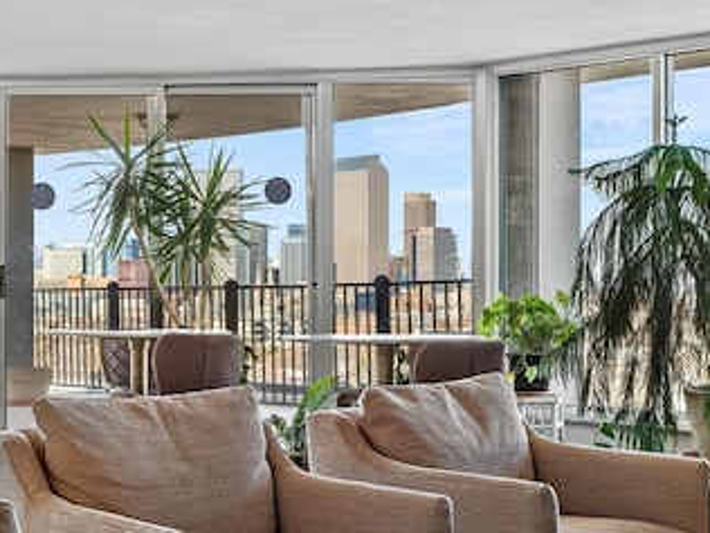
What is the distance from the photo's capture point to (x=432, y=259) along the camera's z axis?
7781 millimetres

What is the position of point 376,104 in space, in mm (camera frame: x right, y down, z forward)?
(124, -928, 7834)

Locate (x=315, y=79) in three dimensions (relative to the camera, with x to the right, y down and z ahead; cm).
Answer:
(-22, -106, 780)

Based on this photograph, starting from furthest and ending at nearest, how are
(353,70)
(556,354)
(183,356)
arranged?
(353,70) > (556,354) > (183,356)

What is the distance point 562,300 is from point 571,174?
0.69 meters

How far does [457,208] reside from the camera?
7.76 metres

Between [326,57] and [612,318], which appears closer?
[612,318]

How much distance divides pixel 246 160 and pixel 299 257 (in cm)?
64

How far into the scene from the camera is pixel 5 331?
8113mm

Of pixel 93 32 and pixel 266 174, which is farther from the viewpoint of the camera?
pixel 266 174

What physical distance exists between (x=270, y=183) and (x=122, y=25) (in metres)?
1.69

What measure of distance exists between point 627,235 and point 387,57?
184cm

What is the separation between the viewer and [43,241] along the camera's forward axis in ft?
26.4

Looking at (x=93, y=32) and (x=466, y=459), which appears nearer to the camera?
(x=466, y=459)

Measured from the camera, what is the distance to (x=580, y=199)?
7389 millimetres

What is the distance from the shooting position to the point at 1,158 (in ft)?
26.5

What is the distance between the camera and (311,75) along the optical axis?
25.6 ft

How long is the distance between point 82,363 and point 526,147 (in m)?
2.88

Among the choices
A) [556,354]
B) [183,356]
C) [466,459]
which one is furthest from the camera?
[556,354]

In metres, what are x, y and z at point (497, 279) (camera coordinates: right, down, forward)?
(0.81, 0.08, 7.67)

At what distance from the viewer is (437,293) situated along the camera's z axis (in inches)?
306

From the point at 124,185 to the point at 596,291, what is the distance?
111 inches

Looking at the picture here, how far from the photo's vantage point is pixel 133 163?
769 cm
